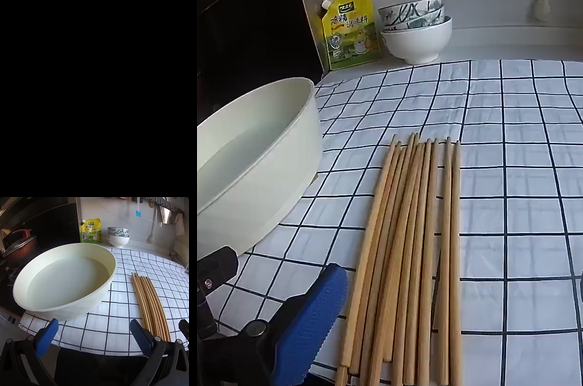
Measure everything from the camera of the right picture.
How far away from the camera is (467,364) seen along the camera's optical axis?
145mm

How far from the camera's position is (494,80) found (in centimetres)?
37.7

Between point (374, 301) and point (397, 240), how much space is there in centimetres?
4.9

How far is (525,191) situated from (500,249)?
0.063 m

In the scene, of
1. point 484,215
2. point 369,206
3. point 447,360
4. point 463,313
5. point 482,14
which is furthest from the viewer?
point 482,14

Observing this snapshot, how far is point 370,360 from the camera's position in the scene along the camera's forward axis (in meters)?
0.160

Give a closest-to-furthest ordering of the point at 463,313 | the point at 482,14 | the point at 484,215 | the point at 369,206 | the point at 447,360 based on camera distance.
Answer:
the point at 447,360, the point at 463,313, the point at 484,215, the point at 369,206, the point at 482,14

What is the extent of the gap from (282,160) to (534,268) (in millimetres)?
224

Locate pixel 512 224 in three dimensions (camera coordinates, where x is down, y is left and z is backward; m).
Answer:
(0.025, -0.092, -0.207)

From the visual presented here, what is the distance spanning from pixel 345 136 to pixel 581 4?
0.518 metres

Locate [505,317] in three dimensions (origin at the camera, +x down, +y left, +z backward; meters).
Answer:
(0.079, -0.068, -0.158)

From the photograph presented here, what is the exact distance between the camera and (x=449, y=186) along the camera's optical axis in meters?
0.248

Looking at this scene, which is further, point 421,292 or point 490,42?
point 490,42

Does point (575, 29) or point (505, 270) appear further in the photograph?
point (575, 29)

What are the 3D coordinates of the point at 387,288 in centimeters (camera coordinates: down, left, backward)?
(6.3, 0.3, -18.7)

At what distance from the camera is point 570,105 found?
300 mm

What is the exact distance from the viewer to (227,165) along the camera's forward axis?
373mm

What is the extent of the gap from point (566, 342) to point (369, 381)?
0.121 m

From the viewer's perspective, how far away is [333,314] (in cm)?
10.1

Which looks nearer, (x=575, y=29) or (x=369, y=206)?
(x=369, y=206)

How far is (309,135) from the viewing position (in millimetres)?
287

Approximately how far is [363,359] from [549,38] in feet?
2.031

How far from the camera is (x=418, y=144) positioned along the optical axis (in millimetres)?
303
